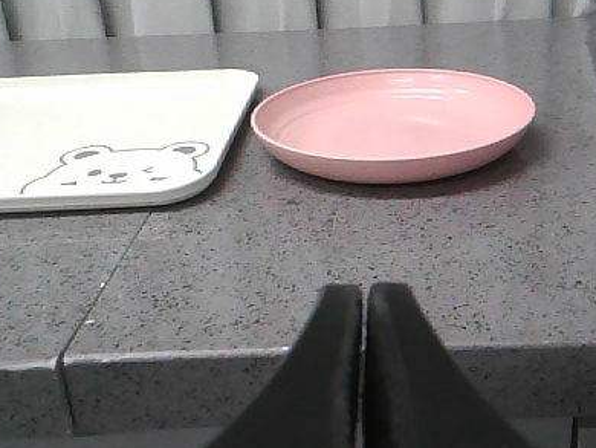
The Euclidean distance from the gripper fingertips to the plate at [372, 127] is forty-four centimetres.
